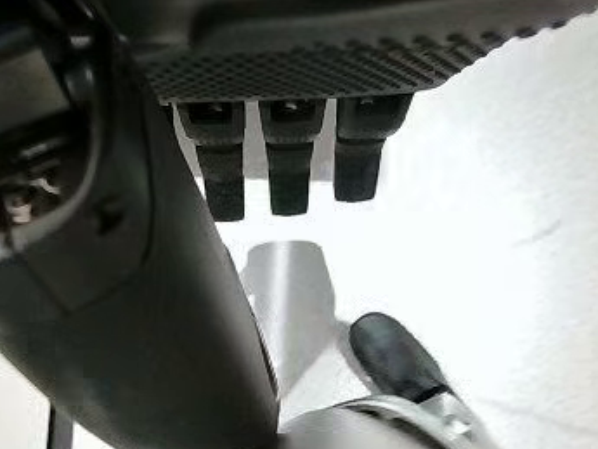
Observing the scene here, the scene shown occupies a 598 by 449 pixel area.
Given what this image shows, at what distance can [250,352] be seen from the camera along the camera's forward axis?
8.5 centimetres

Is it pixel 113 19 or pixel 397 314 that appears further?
pixel 397 314

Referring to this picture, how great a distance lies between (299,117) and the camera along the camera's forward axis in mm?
140

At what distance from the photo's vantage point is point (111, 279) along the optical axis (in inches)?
2.15

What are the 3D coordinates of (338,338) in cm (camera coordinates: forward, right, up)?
(65.6, 5.1, -14.5)

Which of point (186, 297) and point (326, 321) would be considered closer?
point (186, 297)

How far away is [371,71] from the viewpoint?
7.7 centimetres

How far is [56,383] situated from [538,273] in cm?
65.8

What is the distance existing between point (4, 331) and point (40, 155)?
0.065 feet

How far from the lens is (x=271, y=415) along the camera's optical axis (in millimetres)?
101

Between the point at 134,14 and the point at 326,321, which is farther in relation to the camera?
the point at 326,321

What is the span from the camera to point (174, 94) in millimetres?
81

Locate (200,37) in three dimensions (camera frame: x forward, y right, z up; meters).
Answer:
(0.061, -0.011, 0.020)

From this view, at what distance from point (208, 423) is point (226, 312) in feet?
0.065

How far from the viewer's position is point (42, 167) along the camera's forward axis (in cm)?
5.0

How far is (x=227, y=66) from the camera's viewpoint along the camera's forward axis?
7.2cm

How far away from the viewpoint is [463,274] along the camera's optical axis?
65.4cm

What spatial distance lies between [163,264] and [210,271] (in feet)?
0.034

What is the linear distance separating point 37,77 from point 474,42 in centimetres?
5.0

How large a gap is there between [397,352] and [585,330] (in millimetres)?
208

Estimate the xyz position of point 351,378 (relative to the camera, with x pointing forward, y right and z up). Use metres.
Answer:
(0.640, 0.066, -0.193)
